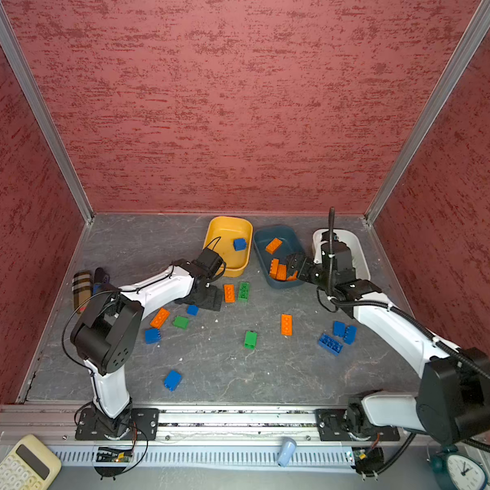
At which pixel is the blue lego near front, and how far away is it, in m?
(172, 378), 0.833 m
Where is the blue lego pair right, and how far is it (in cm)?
(348, 333), 89.7 cm
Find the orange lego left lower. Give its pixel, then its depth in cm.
(160, 318), 93.9 cm
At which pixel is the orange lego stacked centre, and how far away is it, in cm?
(275, 262), 104.8 cm
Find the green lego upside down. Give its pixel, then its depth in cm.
(244, 287), 100.3 cm
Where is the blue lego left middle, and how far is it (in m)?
(152, 335), 0.889 m
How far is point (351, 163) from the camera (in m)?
1.08
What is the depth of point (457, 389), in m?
0.42
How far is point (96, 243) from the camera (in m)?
1.15
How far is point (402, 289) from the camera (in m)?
1.07
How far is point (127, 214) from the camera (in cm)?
124.1
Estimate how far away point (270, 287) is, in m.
1.02
